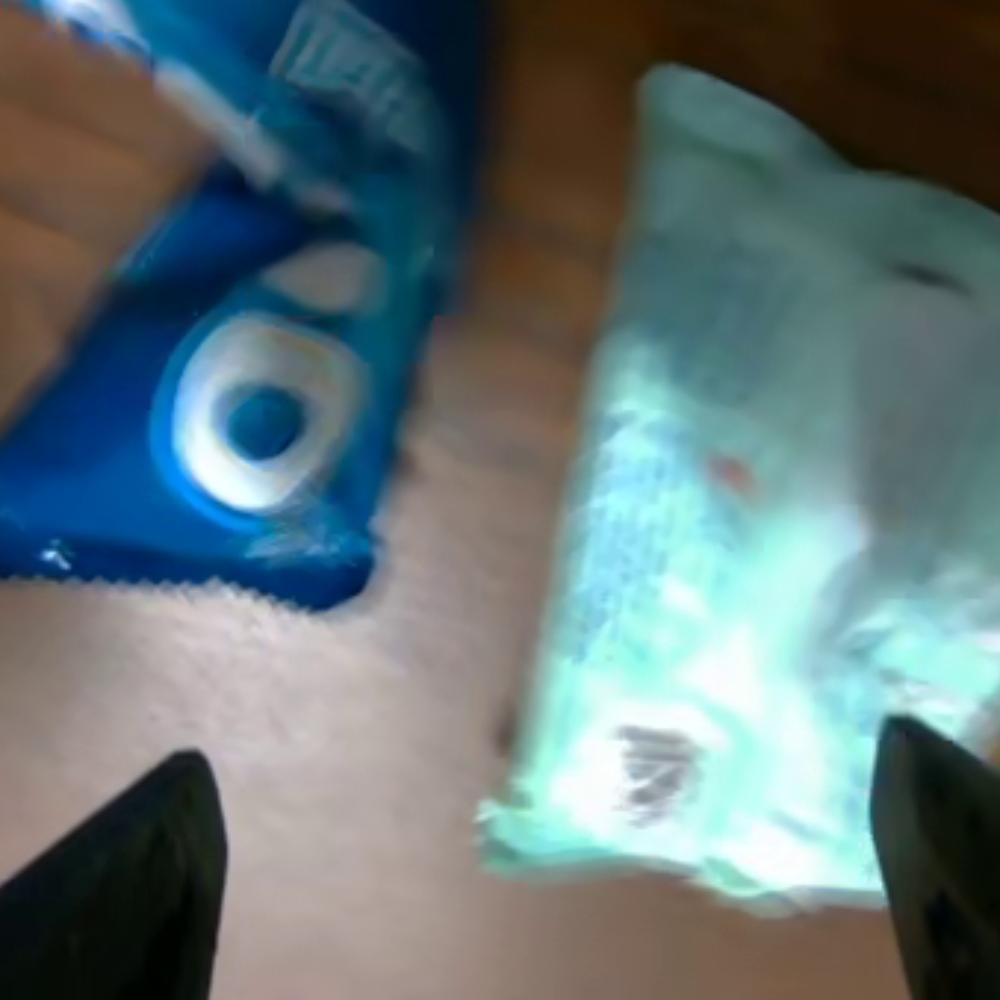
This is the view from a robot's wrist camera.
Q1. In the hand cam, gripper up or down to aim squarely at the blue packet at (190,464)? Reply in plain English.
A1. Pointing the TCP at the blue packet at (190,464) means moving it in the image up.

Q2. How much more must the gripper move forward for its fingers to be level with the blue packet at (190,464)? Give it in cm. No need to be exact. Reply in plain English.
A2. The remaining forward travel before the fingers are even with the blue packet at (190,464) is 3 cm.

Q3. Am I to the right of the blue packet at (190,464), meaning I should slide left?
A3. Yes.

